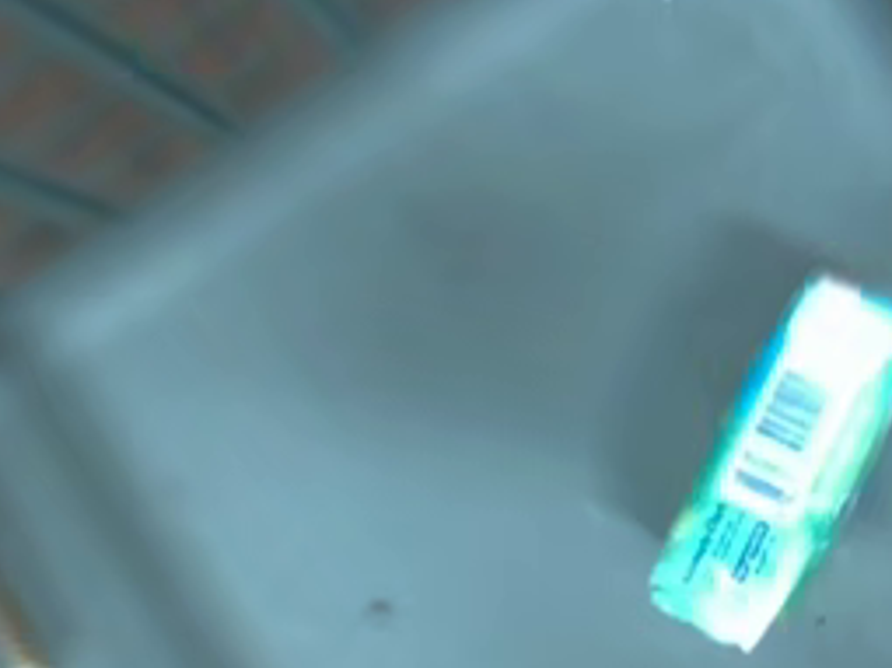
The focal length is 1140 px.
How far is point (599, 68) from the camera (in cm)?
27.3
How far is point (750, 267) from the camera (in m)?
0.273
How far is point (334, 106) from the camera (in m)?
0.271
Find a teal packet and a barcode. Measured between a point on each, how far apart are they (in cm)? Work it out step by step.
Teal packet: pixel (757, 526), depth ≈ 22.6 cm
Barcode: pixel (785, 424), depth ≈ 22.5 cm
Difference across the image ≈ 2.1 cm
Depth difference = 22.6 − 22.5 = 0.1 cm
Straight-line distance = √(difference across the image² + depth difference²) = √(2.1² + 0.1²) = 2.1 cm
